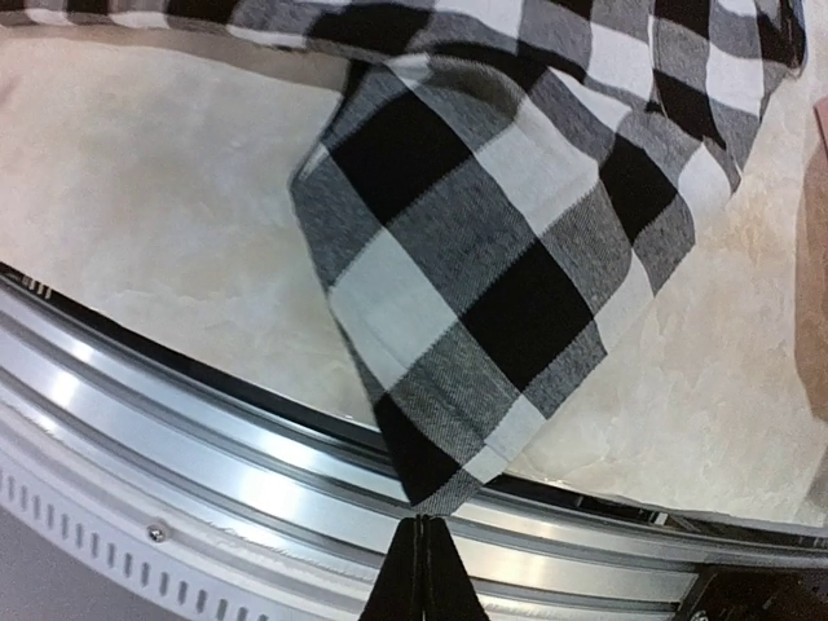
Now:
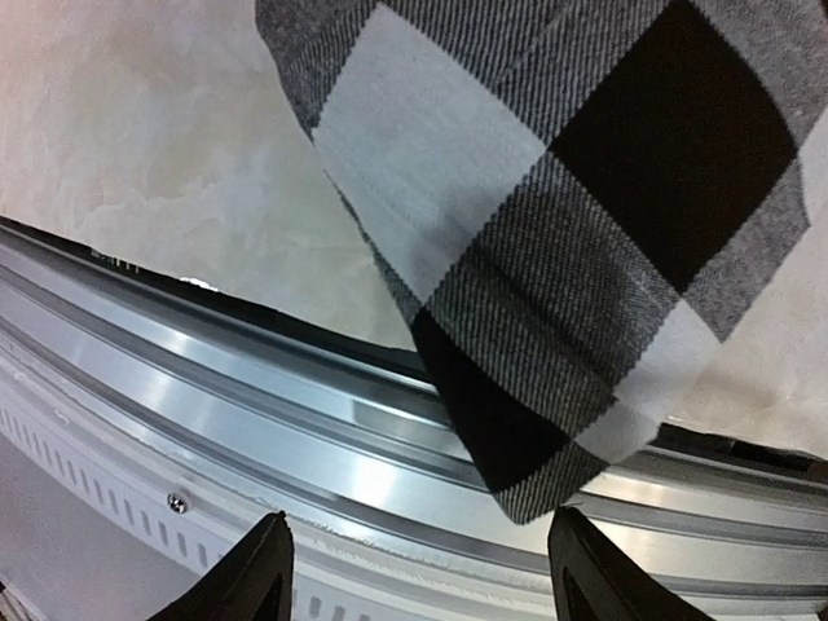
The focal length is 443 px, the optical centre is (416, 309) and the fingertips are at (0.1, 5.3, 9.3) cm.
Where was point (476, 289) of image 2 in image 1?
[416, 384]
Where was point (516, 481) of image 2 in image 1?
[430, 494]
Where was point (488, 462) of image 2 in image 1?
[413, 482]
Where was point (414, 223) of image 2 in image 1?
[387, 348]
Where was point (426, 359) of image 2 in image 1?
[379, 420]
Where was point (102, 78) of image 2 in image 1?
[146, 189]
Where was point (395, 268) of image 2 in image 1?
[372, 371]
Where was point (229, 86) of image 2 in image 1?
[257, 231]
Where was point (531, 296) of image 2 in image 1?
[443, 390]
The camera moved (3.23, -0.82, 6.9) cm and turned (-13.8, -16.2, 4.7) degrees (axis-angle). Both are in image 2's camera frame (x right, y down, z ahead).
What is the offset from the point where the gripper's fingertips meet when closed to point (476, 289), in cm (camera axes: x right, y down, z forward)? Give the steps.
In image 1: (416, 384)
Lens distortion: small
Without the rotation = (416, 384) rotated by (13.8, 16.2, -4.7) degrees = (546, 271)
Parallax in x = 546 - 476 = 70 px
Pixels from centre = 546 - 416 = 130 px
Depth = (focal length * move right - pixels from centre * move ahead) / parallax = (443 * 3.23 - 130 * 6.9) / 70 = (1430.89 - 897) / 70 = 533.89 / 70 = 7.6 cm
Right of the camera = (x - centre x) * depth / focal length = (476 - 416) * 7.6 / 443 = 1.0 cm
Down from the camera = (y - centre y) * depth / focal length = (289 - 309) * 7.6 / 443 = -0.3 cm
From the fingertips = (right, down, depth) - fingertips = (1.0, -0.3, 7.6) - (0.1, 5.3, 9.3) = (0.9, -5.6, -1.7) cm
Between the fingers? no
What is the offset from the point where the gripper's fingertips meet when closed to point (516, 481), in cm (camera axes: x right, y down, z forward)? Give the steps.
In image 1: (430, 494)
Lens distortion: small
Without the rotation = (430, 494) rotated by (13.8, 16.2, -4.7) degrees = (566, 377)
Parallax in y = 377 - 481 = -104 px
Pixels from centre = 377 - 309 = 68 px
Depth = (focal length * move down - pixels from centre * move ahead) / parallax = (443 * (-0.82) - 68 * 6.9) / (-104) = (-363.26 - 469.2) / (-104) = -832.46 / (-104) = 8.0 cm
Right of the camera ≈ 2.0 cm
Down from the camera ≈ 3.4 cm
From the fingertips = (right, down, depth) - fingertips = (2.0, 3.4, 8.0) - (0.1, 5.3, 9.3) = (1.9, -1.9, -1.3) cm
Between the fingers? no
